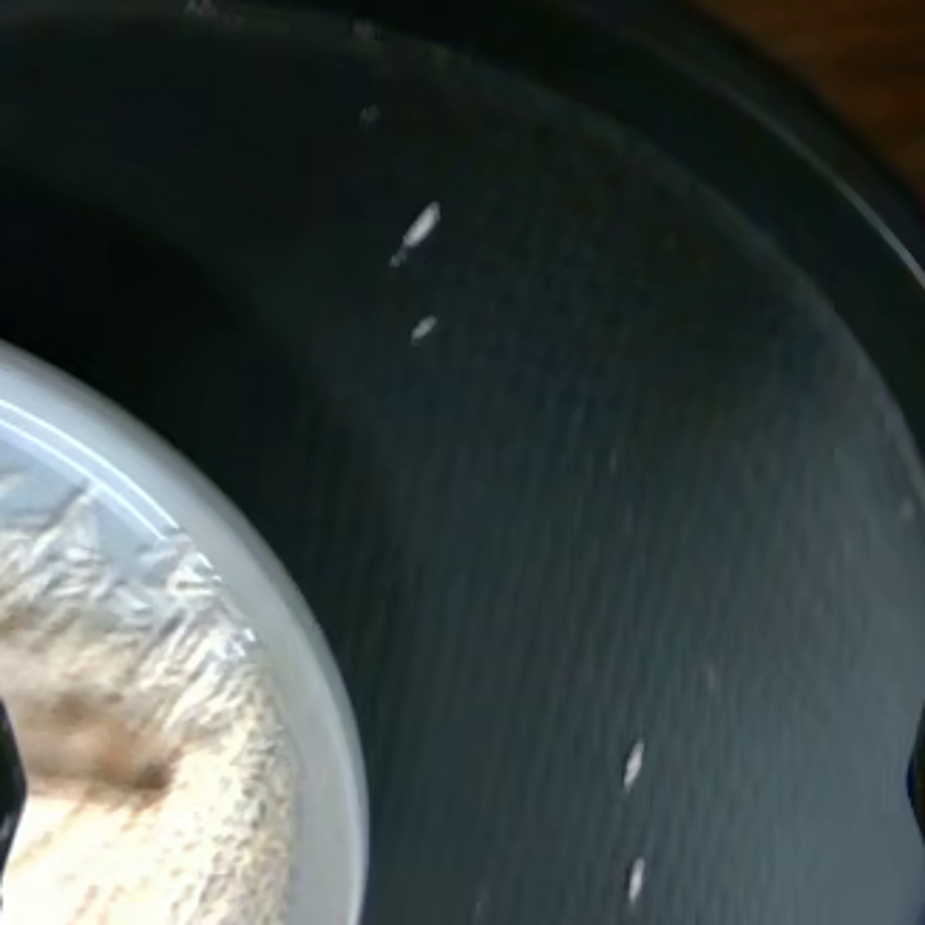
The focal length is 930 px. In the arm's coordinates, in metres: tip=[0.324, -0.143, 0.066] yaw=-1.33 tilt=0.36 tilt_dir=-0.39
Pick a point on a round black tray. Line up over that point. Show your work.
Round black tray: pixel (756, 444)
Going straight down, the gripper lands at: (383, 548)
Offset right in the image ~ 0.070 m
Offset up in the image ~ 0.017 m
Image right, in the arm's axes = (cos(yaw), sin(yaw)) = (cos(-1.33), sin(-1.33)) = (0.238, -0.971)
Image up, in the arm's axes = (-sin(yaw), cos(yaw)) = (0.971, 0.238)
Move = offset right * image right + offset up * image up = 0.070 * (0.238, -0.971) + 0.017 * (0.971, 0.238) = (0.033, -0.064) m
Goal = tip + move = (0.324, -0.143) + (0.033, -0.064) = (0.357, -0.207) m
Length of the move = sqrt(0.033**2 + (-0.064)**2) = 0.072 m
Lined up before the move (within 0.02 m)? 0.072 >= 0.02, so no
